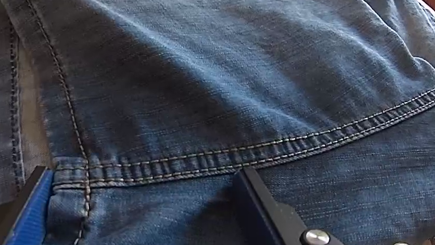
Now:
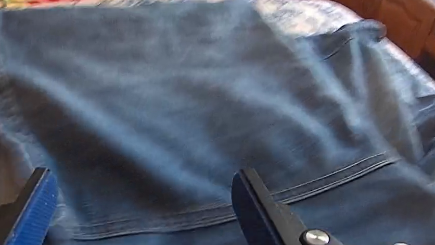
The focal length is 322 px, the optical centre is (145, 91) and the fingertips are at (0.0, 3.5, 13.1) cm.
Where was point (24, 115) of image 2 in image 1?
[56, 33]
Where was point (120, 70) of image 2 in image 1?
out of view
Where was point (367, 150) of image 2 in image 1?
[431, 82]
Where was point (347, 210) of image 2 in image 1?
[420, 144]
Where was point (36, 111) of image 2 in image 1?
[70, 26]
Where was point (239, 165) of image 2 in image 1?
[308, 92]
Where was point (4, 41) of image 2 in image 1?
out of view
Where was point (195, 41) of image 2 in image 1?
out of view
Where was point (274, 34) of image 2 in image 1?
out of view
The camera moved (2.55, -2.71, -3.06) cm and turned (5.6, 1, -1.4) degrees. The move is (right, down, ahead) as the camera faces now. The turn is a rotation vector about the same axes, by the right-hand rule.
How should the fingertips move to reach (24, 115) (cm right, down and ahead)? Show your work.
Match in image 1: (56, 33)
Lens distortion: small
Without the rotation = (56, 33) rotated by (-5.6, -1, 1.4) degrees = (52, 63)
Disparity in y = 63 − 115 = -52 px
Pixels from centre = 63 − 91 = -28 px
Depth = (focal length × move down − pixels from centre × move ahead) / disparity = (322 × (-2.71) − (-28) × (-3.06)) / (-52) = (-872.62 − 85.68) / (-52) = -958.3 / (-52) = 18.4 cm
Right of the camera ≈ -7.3 cm
Down from the camera ≈ 1.5 cm
From the fingertips = (right, down, depth) − fingertips = (-7.3, 1.5, 18.4) − (0.0, 3.5, 13.1) = (-7.3, -2.0, 5.3) cm
Is that point where the fingertips would close? no
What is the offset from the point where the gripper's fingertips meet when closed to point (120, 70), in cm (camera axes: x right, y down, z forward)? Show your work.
Match in image 1: out of view, so can't triangulate
Depth ≈ 22.4 cm
Right of the camera = (x − centre x) × depth / focal length = (120 − 145) × 22.4 / 322 = -1.7 cm
Down from the camera = (y − centre y) × depth / focal length = (70 − 91) × 22.4 / 322 = -1.5 cm
From the fingertips = (right, down, depth) − fingertips = (-1.7, -1.5, 22.4) − (0.0, 3.5, 13.1) = (-1.7, -5.0, 9.3) cm
Is that point where the fingertips would close? no
